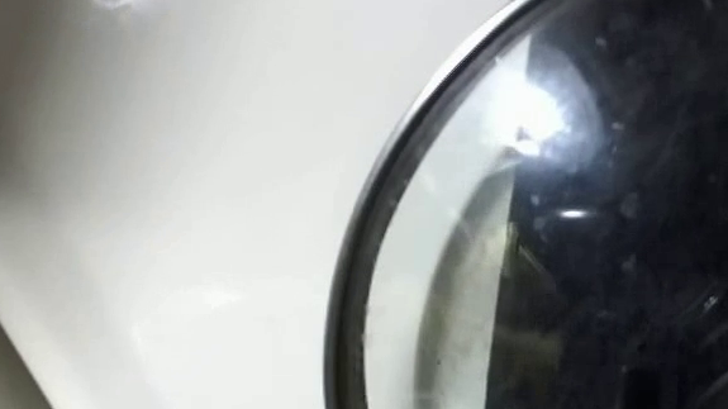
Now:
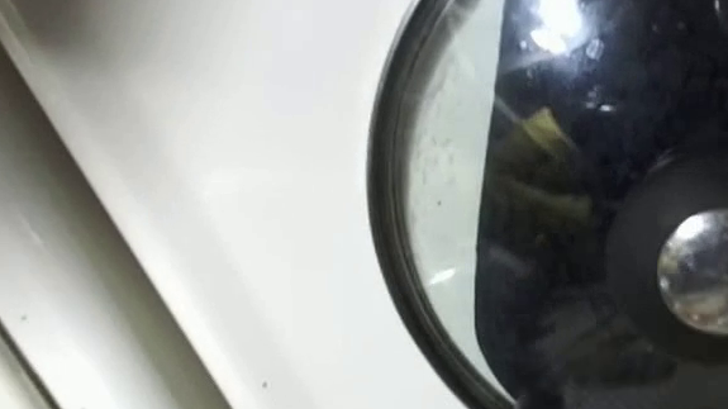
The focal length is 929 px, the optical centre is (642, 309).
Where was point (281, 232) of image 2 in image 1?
[246, 402]
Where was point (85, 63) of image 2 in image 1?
[14, 206]
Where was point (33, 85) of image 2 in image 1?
out of view
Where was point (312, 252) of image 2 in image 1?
out of view
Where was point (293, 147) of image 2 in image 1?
[261, 301]
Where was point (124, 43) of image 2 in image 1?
[62, 183]
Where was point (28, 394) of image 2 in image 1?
out of view
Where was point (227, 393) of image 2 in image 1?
out of view
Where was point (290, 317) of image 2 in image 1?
out of view
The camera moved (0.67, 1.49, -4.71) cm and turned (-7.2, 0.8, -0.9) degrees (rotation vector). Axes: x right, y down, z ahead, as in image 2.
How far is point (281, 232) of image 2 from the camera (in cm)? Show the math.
Same point in image 1: (246, 402)
Lens distortion: small
Without the rotation = (246, 402) rotated by (7.2, -0.8, 0.9) degrees = (232, 279)
Disparity in x = 232 - 281 = -49 px
Pixels from centre = 232 - 642 = -410 px
Depth = (focal length * move right - pixels from centre * move ahead) / disparity = (929 * 0.67 - (-410) * (-4.71)) / (-49) = (622.43 - 1931.1) / (-49) = -1308.67 / (-49) = 26.7 cm
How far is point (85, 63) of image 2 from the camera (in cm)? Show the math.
Same point in image 1: (14, 206)
Lens distortion: small
Without the rotation = (14, 206) rotated by (7.2, -0.8, 0.9) degrees = (-17, 73)
Disparity in x = -17 - 85 = -102 px
Pixels from centre = -17 - 642 = -659 px
Depth = (focal length * move right - pixels from centre * move ahead) / disparity = (929 * 0.67 - (-659) * (-4.71)) / (-102) = (622.43 - 3103.89) / (-102) = -2481.46 / (-102) = 24.3 cm
